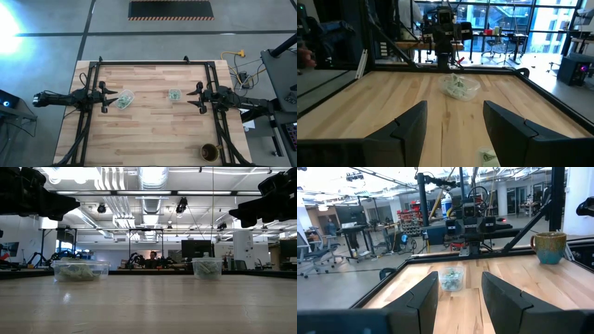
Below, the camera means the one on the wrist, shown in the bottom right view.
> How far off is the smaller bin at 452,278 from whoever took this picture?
0.43 m
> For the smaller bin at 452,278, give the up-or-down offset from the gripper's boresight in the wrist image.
Down: 0.16 m
